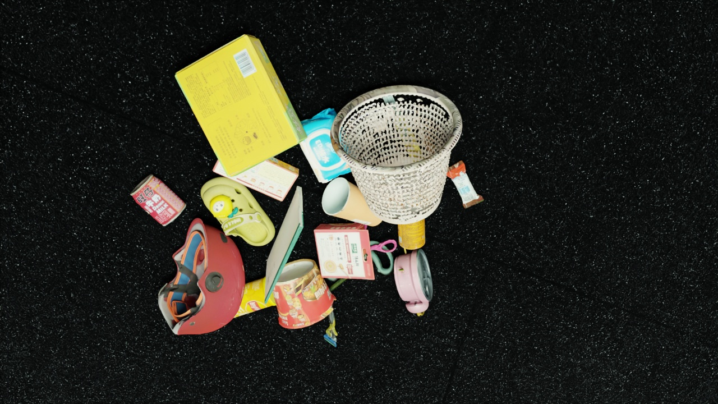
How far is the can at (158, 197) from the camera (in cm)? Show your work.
Edges: (139, 183), (176, 218)
Physical size: about 10.5 cm
Size in the image = sqrt((176 - 139)^2 + (218 - 183)^2) = 51 px
Focal length: about 510 px
Distance = focal length * physical size / size in the image = 510 * 10.5 / 51 = 105.0 cm
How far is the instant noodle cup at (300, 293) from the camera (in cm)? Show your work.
Edges: (303, 258), (303, 327)
Physical size: about 15.5 cm
Size in the image = 327 - 258 = 69 px
Distance = focal length * physical size / size in the image = 510 * 15.5 / 69 = 114.6 cm
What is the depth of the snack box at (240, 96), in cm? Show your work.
Edges: (213, 51), (269, 158)
Physical size: about 22.0 cm
Size in the image = sqrt((269 - 213)^2 + (158 - 51)^2) = 121 px
Distance = focal length * physical size / size in the image = 510 * 22.0 / 121 = 92.7 cm
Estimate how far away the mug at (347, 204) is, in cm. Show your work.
Edges: (321, 203), (381, 220)
Physical size: about 12.8 cm
Size in the image = sqrt((381 - 321)^2 + (220 - 203)^2) = 62 px
Distance = focal length * physical size / size in the image = 510 * 12.8 / 62 = 105.3 cm
